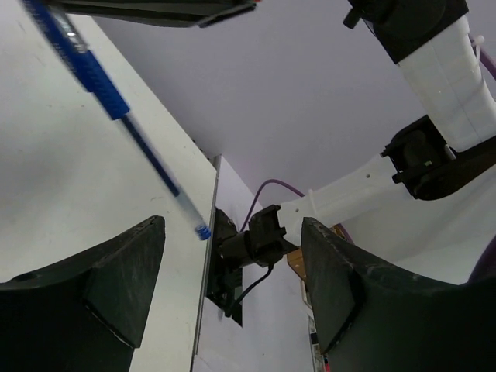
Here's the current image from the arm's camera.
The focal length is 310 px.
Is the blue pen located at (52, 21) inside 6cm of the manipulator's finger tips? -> Nope.
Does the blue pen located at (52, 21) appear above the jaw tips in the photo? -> Yep.
